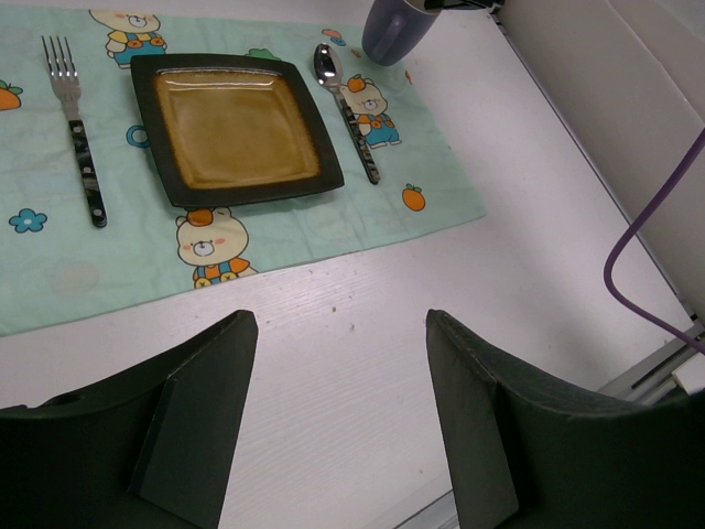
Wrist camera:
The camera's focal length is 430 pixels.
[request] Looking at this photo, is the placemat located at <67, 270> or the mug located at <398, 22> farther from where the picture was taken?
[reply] the mug
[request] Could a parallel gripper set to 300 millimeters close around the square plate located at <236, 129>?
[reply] yep
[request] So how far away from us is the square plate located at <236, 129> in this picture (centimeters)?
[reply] 48.7 centimeters
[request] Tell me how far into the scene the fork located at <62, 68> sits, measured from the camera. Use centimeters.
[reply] 44.1 centimeters
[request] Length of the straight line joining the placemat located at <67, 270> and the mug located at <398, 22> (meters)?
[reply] 0.462 meters
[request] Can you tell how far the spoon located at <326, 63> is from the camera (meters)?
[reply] 0.571 meters
